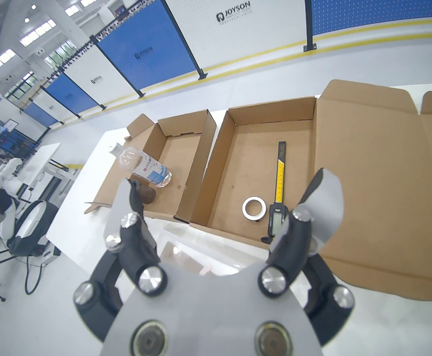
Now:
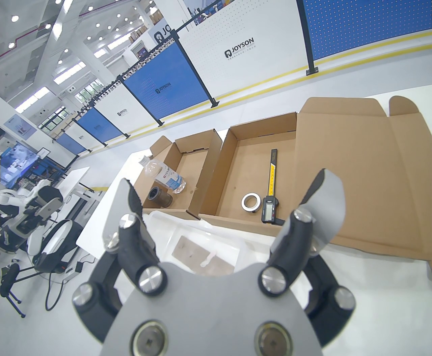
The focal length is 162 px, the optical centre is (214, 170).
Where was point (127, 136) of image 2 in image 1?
[103, 107]
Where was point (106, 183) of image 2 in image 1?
[81, 160]
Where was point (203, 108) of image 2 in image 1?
[189, 80]
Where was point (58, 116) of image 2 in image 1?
[26, 82]
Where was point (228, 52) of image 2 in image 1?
[220, 15]
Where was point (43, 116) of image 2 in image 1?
[9, 82]
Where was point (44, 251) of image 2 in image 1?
[18, 235]
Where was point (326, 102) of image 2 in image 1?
[354, 87]
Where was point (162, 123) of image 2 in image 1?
[142, 94]
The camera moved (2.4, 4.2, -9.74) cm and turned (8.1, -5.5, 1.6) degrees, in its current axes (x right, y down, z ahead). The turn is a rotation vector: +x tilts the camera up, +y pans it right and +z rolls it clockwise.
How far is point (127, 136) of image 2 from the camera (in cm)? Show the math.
Match in image 1: (103, 107)
Lens distortion: too large to triangulate
Depth ≈ 447.2 cm
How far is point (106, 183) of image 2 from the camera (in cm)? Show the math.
Match in image 1: (81, 160)
Lens distortion: too large to triangulate
Depth ≈ 324.6 cm
